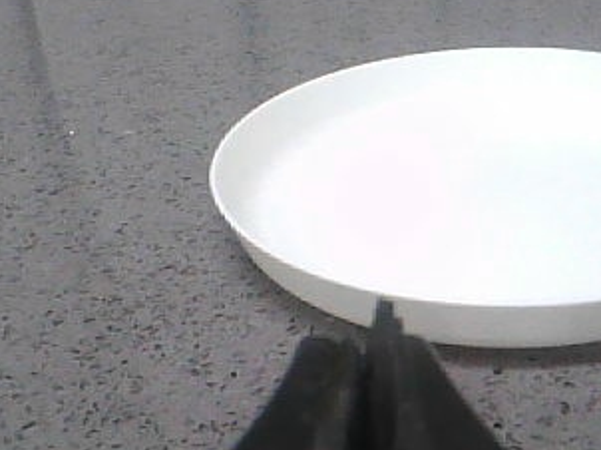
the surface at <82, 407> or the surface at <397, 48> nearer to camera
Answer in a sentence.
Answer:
Of the surface at <82, 407> and the surface at <397, 48>, the one in front from the camera's view is the surface at <82, 407>.
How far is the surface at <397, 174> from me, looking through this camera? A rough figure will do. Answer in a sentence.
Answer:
The surface at <397, 174> lies at roughly 34 centimetres from the camera.
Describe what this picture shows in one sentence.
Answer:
An empty white plate sits on a speckled gray surface, with a blurry dark gripper at the bottom edge of the view.
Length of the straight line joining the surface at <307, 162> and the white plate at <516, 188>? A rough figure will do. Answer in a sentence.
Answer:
The 3D distance between the surface at <307, 162> and the white plate at <516, 188> comes to 8 centimetres.
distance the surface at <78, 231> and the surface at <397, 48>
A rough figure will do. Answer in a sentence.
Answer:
The straight-line distance between the surface at <78, 231> and the surface at <397, 48> is 21 centimetres.
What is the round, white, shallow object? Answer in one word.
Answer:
Plate
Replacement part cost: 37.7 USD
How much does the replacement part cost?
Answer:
The replacement part costs 37.7 USD.
